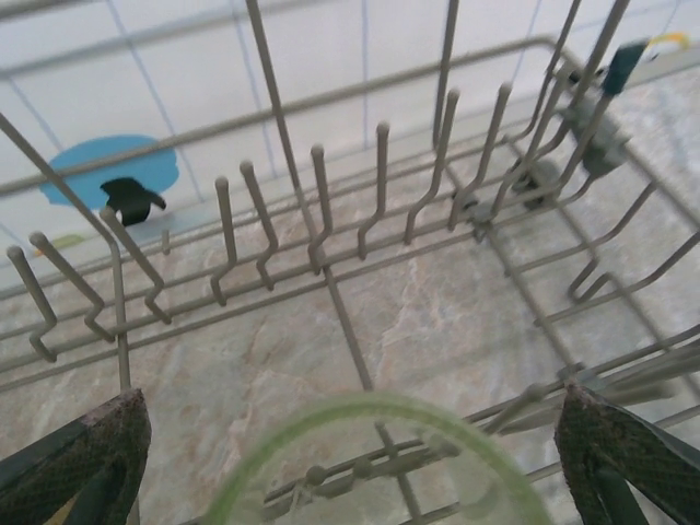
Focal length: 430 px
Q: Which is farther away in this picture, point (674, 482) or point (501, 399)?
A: Point (501, 399).
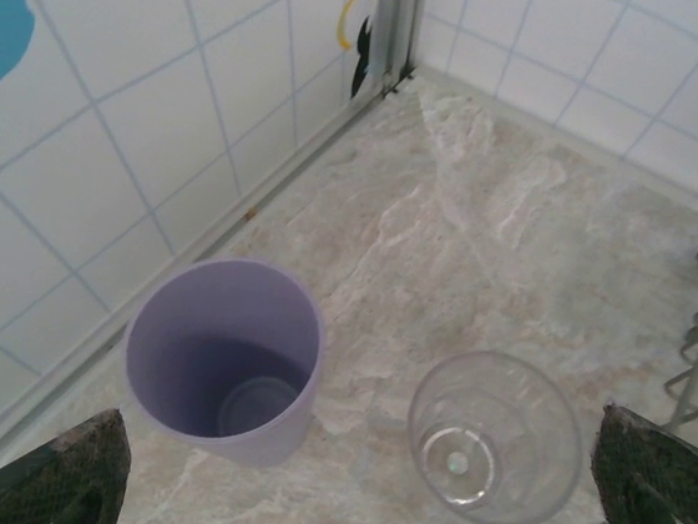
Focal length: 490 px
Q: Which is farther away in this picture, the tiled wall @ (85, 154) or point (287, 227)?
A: Point (287, 227).
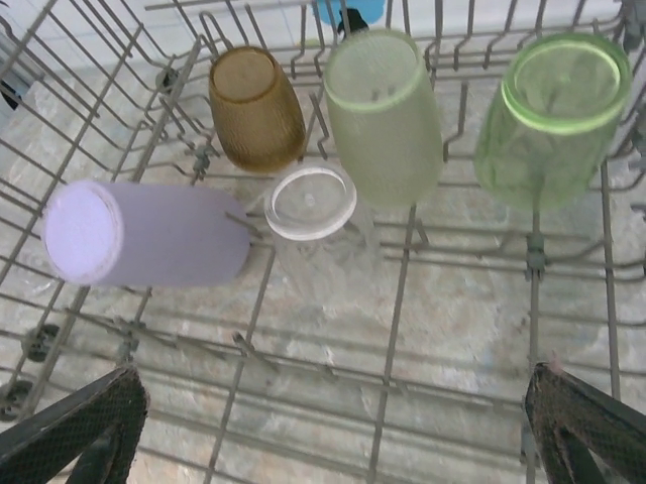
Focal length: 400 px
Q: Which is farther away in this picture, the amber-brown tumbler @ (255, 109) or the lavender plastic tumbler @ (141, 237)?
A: The amber-brown tumbler.
